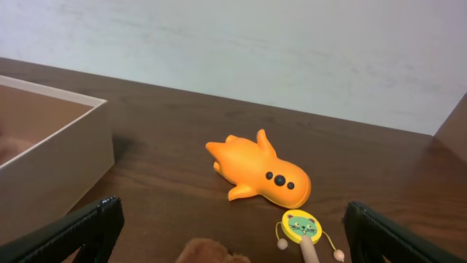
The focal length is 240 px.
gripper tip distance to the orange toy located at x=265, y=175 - 21.3 centimetres
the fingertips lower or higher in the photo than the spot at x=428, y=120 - lower
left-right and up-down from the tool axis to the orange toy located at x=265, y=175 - right: 4.2 centimetres, down: 10.7 centimetres
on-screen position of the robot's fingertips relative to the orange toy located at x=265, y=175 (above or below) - below
